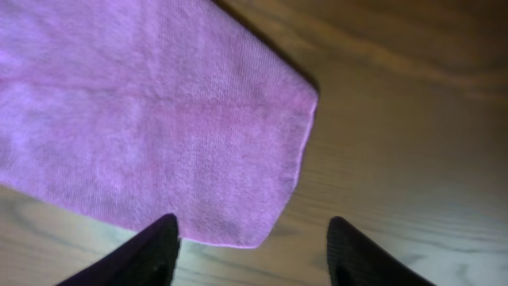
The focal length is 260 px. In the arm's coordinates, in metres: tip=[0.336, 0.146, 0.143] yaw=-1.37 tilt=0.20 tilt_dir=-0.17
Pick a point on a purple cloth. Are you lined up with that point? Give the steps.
Purple cloth: pixel (157, 110)
Going straight down, the gripper lands at: (240, 139)
Offset right in the picture ≈ -0.074 m
Offset up in the picture ≈ 0.028 m
Picture right, in the arm's axes = (cos(yaw), sin(yaw)) = (cos(-1.37), sin(-1.37)) = (0.199, -0.980)
Picture up, in the arm's axes = (-sin(yaw), cos(yaw)) = (0.980, 0.199)
Move = offset right × picture right + offset up × picture up = -0.074 × (0.199, -0.980) + 0.028 × (0.980, 0.199) = (0.013, 0.078) m
Goal = tip + move = (0.336, 0.146) + (0.013, 0.078) = (0.349, 0.224) m
Length of the move = √(0.013² + 0.078²) = 0.079 m
Lined up (within 0.02 m)? 0.079 ≥ 0.02, so no
